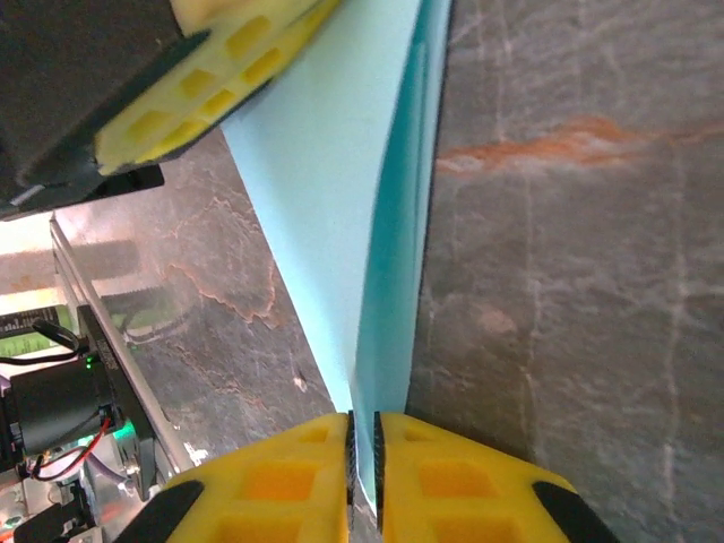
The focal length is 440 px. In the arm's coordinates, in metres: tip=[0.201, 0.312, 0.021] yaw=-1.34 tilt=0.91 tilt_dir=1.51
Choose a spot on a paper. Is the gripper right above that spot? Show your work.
Paper: pixel (333, 149)
Where the gripper would land: (379, 428)
Offset right in the image ≈ -0.015 m
Offset up in the image ≈ 0.059 m
Image right, in the arm's axes = (cos(yaw), sin(yaw)) = (cos(-1.34), sin(-1.34)) = (0.229, -0.973)
Image up, in the arm's axes = (-sin(yaw), cos(yaw)) = (0.973, 0.229)
Move = offset right * image right + offset up * image up = -0.015 * (0.229, -0.973) + 0.059 * (0.973, 0.229) = (0.054, 0.028) m
Goal = tip + move = (0.201, 0.312) + (0.054, 0.028) = (0.255, 0.340) m
Distance to move = sqrt(0.054^2 + 0.028^2) = 0.061 m
Lined up (within 0.02 m)? 0.061 >= 0.02, so no
